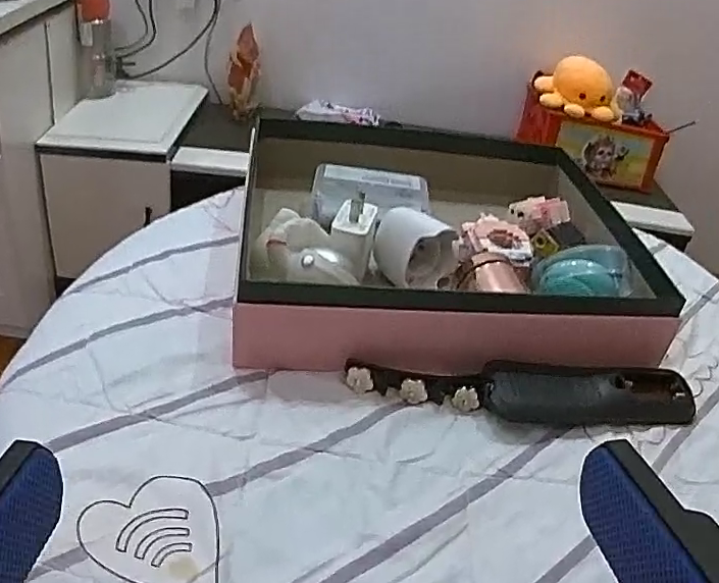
- How far is pixel (362, 99) from where the picture was taken?
- Around 1517 millimetres
- How far off is the black remote-like case at (586, 392) from pixel (205, 322)?
- Around 232 millimetres
- what depth is pixel (17, 60) at
- Around 1018 millimetres
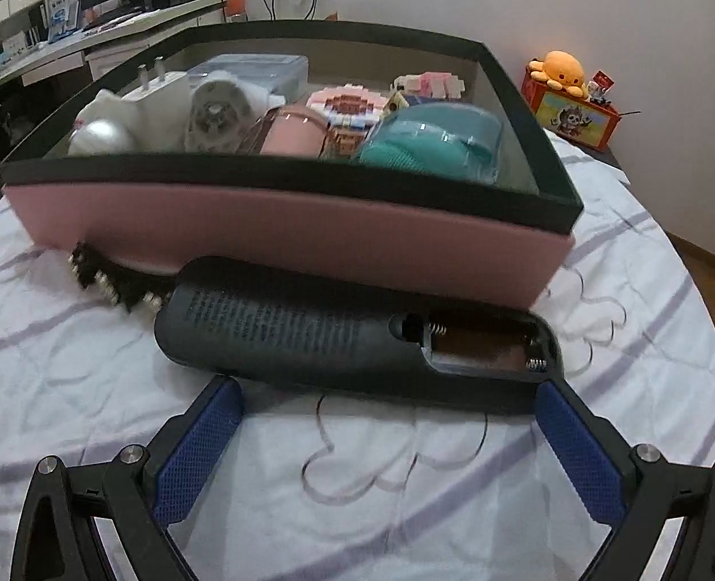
- How far is the remote at (359, 341) from where the picture was taken?
- Around 110 millimetres
- How far off is pixel (94, 201) from the remote at (359, 341)?
- Around 122 millimetres
- what depth is pixel (105, 362) at
- Around 112 millimetres
